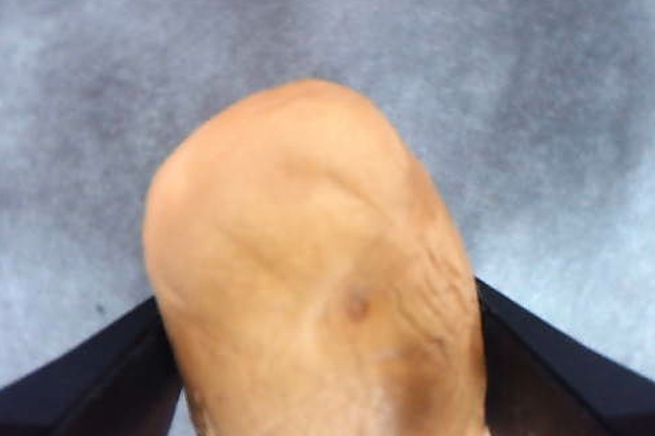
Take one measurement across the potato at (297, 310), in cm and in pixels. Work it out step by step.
Real span ≈ 5.1 cm
Endpoints: (174, 348), (467, 259)
Apparent span = sqrt((467 - 174)^2 + (348 - 259)^2) = 306 px
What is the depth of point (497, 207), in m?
0.15
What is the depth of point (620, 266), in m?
0.16
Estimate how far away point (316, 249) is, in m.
0.09
